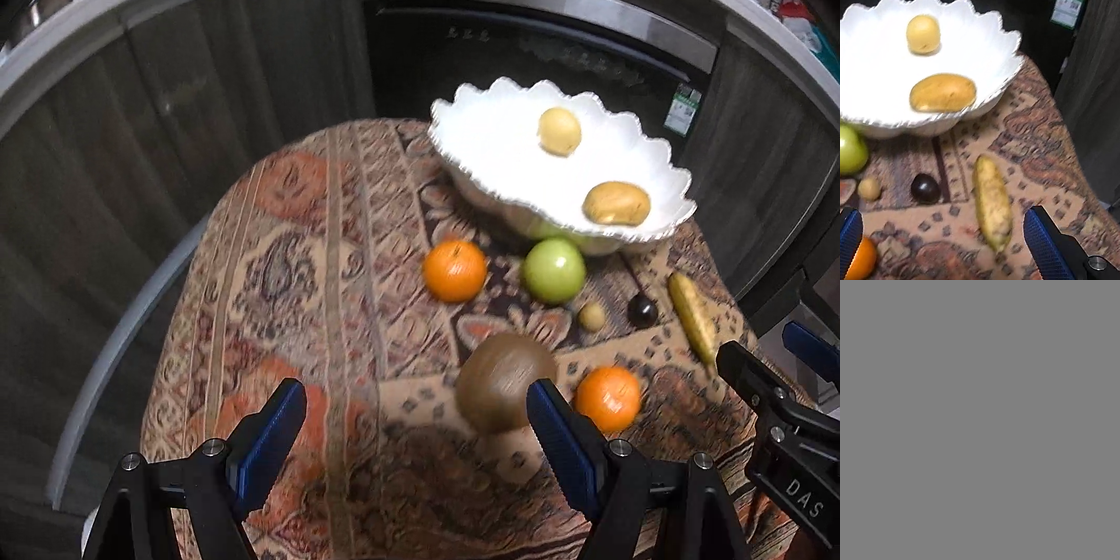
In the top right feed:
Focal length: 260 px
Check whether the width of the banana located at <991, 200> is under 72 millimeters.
Yep.
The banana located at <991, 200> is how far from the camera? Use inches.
8.6 inches.
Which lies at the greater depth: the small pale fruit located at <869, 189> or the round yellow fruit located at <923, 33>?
The round yellow fruit.
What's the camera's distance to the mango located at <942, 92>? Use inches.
11.1 inches.
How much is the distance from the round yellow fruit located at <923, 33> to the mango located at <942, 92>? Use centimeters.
12.4 centimeters.
